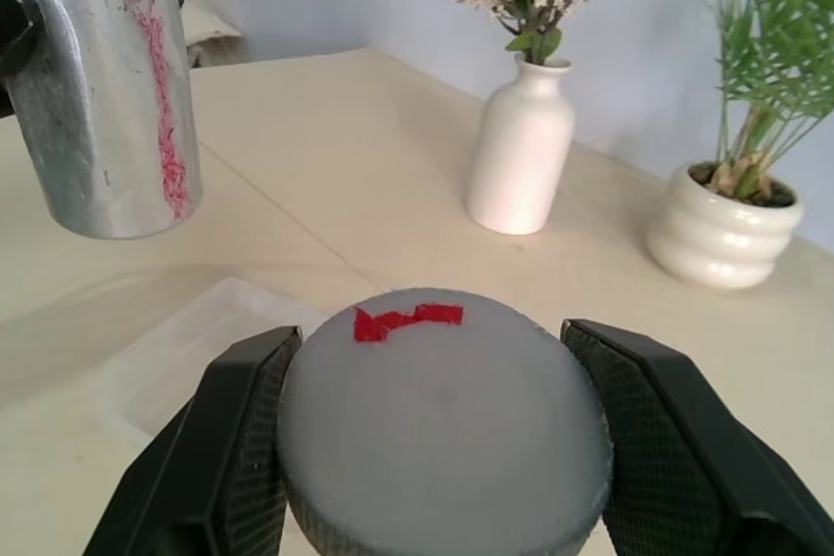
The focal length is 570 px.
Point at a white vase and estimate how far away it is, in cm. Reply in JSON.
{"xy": [529, 120], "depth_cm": 47.3}
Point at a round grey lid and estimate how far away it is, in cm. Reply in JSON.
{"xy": [445, 443], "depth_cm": 7.5}
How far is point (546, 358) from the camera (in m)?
0.087
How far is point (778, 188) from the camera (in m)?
0.482
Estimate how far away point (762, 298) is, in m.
0.480
